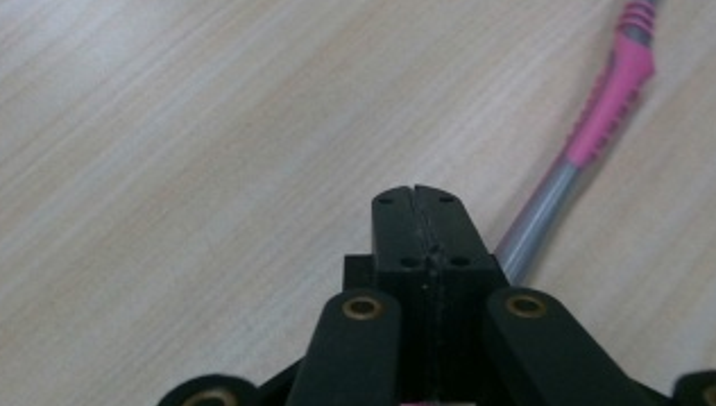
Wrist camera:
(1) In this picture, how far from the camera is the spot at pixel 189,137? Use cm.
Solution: 14
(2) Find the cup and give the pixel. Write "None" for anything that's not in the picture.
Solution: None
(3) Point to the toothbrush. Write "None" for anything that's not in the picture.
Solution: 608,114
